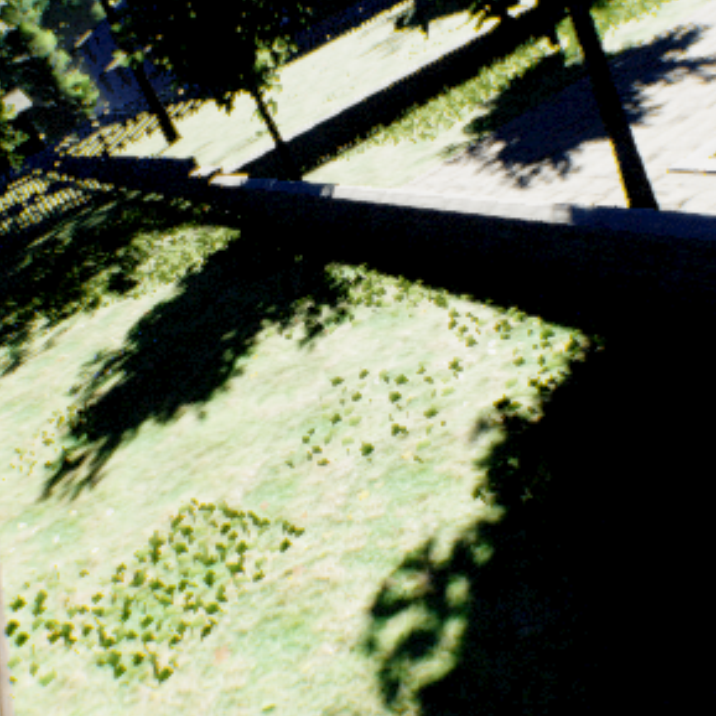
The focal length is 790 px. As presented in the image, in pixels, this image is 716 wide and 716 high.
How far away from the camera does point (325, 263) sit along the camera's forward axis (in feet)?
36.9

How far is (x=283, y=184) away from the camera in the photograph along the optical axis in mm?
13101

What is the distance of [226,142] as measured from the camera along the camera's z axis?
27.2 meters

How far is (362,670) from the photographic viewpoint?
4.82m

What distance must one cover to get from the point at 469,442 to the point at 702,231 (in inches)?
91.2

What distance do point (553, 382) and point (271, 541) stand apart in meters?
2.55

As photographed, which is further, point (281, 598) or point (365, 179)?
point (365, 179)

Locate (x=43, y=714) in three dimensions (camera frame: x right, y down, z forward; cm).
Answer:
(-218, 243, 563)

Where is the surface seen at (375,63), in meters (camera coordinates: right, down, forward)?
(0.62, -11.16, 28.91)

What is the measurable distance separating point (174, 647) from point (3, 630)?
1.92 m

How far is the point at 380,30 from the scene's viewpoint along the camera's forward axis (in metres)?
39.5

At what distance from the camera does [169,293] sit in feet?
44.1

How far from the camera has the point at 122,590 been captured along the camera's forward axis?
6487mm

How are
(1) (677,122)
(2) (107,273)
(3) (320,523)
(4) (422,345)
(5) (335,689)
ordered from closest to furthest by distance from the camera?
1. (5) (335,689)
2. (3) (320,523)
3. (4) (422,345)
4. (1) (677,122)
5. (2) (107,273)

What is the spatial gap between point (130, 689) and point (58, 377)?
24.4ft

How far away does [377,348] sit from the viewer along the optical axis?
8.32 metres

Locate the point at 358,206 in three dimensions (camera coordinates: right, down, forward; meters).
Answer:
(-0.02, -2.12, 10.77)

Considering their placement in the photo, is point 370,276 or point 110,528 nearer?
point 110,528

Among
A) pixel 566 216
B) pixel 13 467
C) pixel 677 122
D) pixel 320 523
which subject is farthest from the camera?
pixel 677 122

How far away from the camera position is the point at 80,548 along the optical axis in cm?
734

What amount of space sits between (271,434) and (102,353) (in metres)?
5.49

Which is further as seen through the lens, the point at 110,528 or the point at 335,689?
the point at 110,528

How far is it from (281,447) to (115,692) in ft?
8.33
